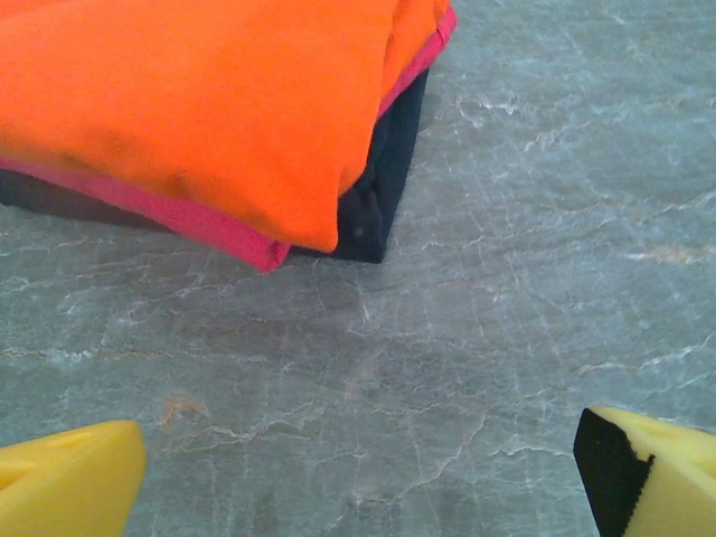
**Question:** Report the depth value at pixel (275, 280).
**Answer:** 210 mm

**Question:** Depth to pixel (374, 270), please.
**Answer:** 212 mm

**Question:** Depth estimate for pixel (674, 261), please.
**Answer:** 212 mm

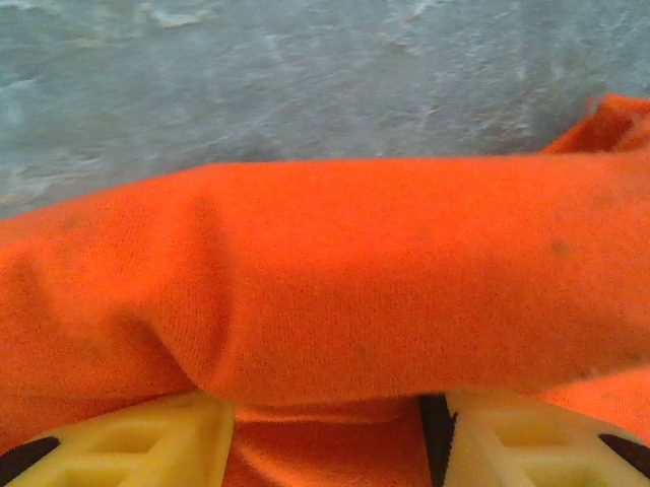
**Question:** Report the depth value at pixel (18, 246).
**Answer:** 80 mm

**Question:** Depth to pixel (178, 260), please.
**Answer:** 78 mm

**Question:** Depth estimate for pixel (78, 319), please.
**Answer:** 77 mm

